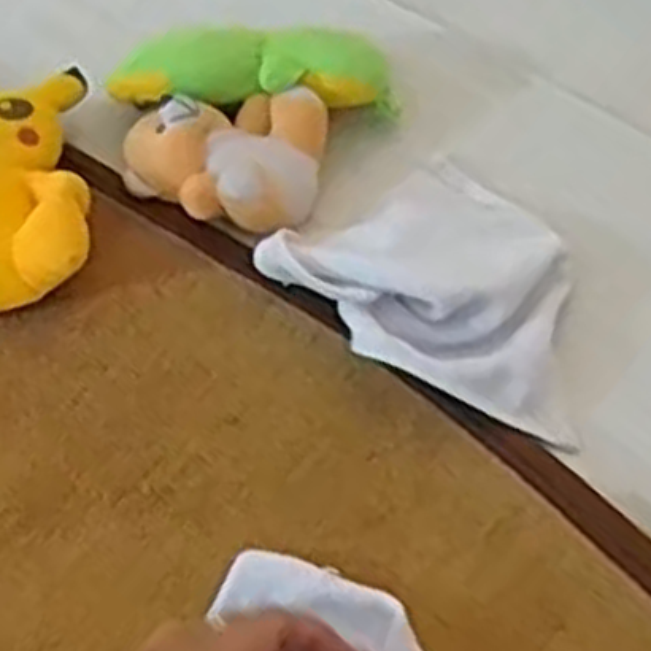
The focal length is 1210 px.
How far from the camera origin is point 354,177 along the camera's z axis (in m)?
0.770

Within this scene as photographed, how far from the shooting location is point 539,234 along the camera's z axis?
72.6 cm

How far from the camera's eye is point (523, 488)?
635 millimetres

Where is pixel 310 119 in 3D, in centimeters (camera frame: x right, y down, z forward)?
(-1.0, -12.9, 74.9)

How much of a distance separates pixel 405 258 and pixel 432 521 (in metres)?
0.151

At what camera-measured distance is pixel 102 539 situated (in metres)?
0.607

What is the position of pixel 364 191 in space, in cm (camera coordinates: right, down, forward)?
(2.4, -8.5, 76.4)

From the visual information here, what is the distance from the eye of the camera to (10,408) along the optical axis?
647 mm

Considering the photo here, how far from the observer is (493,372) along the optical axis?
2.140 feet

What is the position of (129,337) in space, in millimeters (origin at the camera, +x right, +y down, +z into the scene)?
(-111, 7, 676)

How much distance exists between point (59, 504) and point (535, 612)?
24.0cm

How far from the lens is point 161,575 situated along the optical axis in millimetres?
597

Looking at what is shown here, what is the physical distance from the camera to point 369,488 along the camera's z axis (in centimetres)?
63.2

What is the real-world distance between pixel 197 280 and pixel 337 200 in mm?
110

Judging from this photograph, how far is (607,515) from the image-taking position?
640 mm
